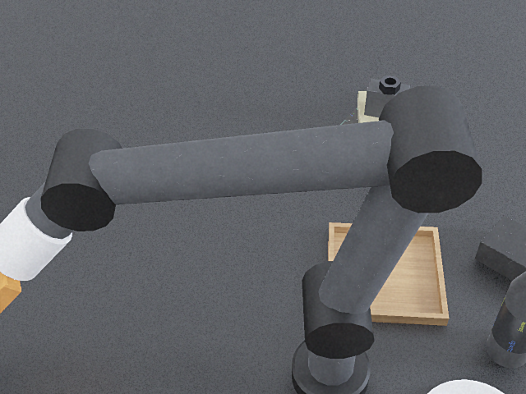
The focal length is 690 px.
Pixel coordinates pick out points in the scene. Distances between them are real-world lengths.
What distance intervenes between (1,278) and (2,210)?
40.8cm

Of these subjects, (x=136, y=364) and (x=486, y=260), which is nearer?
(x=136, y=364)

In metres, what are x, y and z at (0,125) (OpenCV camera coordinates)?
(-0.510, -0.138, 1.339)

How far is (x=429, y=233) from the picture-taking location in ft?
3.67

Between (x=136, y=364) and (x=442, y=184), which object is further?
(x=136, y=364)

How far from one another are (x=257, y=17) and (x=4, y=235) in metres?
0.95

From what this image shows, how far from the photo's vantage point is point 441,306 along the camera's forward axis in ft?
3.34

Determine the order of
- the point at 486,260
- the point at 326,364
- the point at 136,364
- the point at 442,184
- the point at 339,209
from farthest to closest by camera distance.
the point at 339,209 > the point at 486,260 > the point at 136,364 > the point at 326,364 > the point at 442,184

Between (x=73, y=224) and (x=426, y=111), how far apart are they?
0.41 metres

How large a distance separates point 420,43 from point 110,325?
90.7cm

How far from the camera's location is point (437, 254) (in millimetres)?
1081

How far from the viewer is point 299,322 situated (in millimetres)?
1024

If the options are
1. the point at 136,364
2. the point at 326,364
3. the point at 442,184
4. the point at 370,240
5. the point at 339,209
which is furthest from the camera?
the point at 339,209

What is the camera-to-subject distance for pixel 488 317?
102.3 cm

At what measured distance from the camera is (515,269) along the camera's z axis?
41.18 inches

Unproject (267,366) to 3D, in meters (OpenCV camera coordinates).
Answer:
(0.006, 0.240, 0.975)

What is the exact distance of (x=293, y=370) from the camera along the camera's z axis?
3.064 feet

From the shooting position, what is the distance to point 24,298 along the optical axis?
3.487 ft

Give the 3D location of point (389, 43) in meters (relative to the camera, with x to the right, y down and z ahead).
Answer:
(0.274, -0.333, 1.498)

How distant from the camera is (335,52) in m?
1.48

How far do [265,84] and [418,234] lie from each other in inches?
18.84

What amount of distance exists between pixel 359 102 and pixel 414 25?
1.222ft
